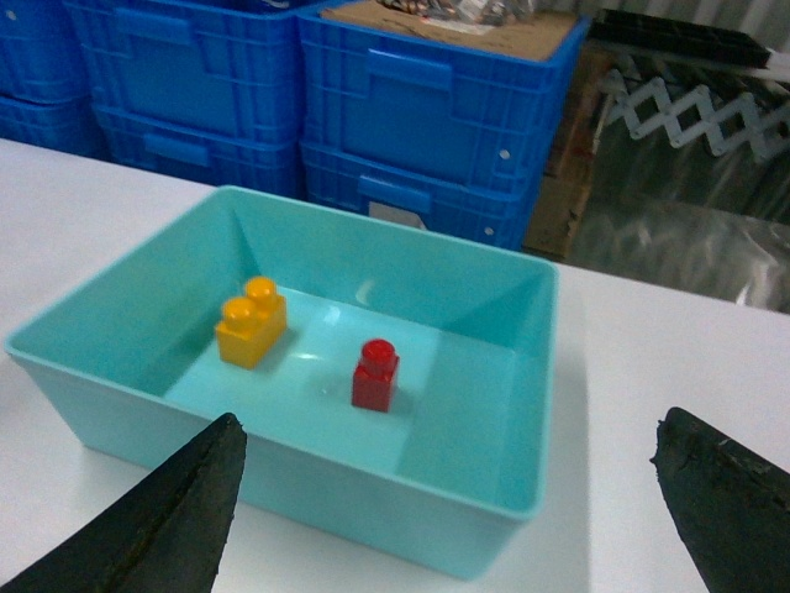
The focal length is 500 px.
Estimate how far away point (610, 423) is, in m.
0.421
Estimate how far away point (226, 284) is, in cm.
49.0
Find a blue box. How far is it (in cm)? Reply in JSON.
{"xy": [215, 68], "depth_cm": 62.3}
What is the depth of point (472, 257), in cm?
43.2
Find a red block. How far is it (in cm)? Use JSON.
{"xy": [377, 367], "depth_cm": 37.8}
